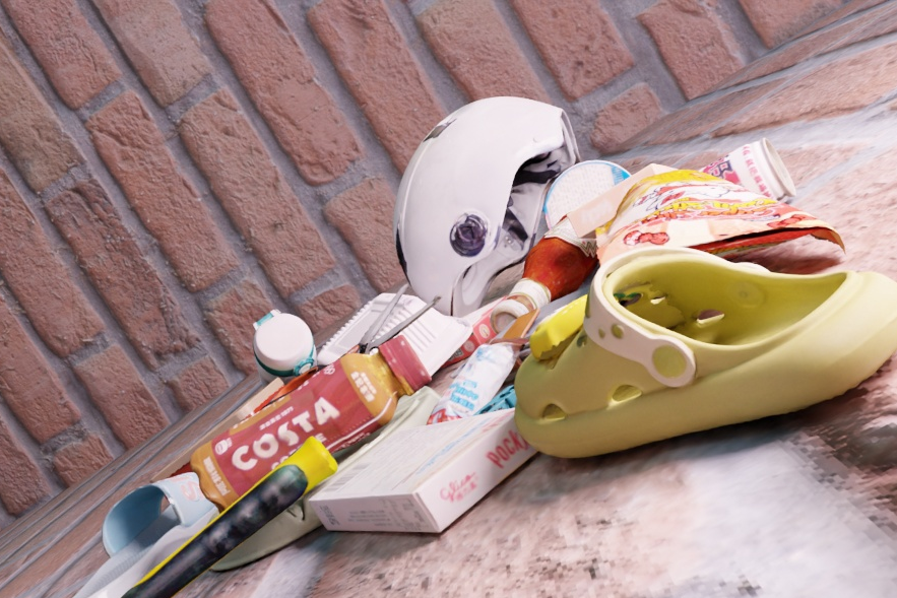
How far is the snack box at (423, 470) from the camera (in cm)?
54.6
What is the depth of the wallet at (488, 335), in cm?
69.3
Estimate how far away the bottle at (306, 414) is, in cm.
65.6
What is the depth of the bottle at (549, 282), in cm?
86.0
